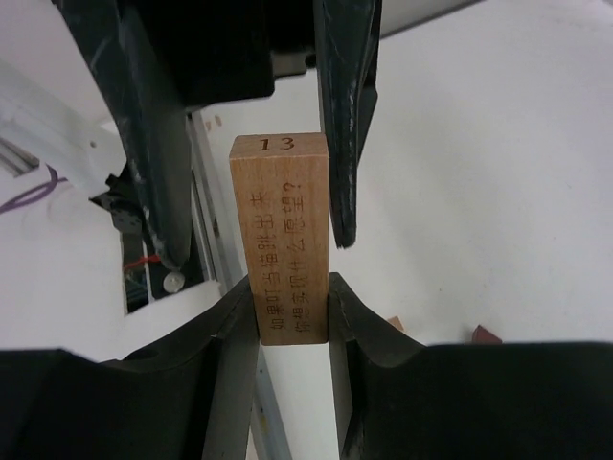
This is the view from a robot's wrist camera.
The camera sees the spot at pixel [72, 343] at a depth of 48.8 cm.
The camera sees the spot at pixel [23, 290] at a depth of 54.7 cm.
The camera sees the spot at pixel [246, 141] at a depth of 10.2 cm.
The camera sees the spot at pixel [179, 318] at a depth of 47.5 cm.
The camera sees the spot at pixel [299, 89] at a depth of 64.6 cm.
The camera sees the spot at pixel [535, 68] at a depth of 56.8 cm.
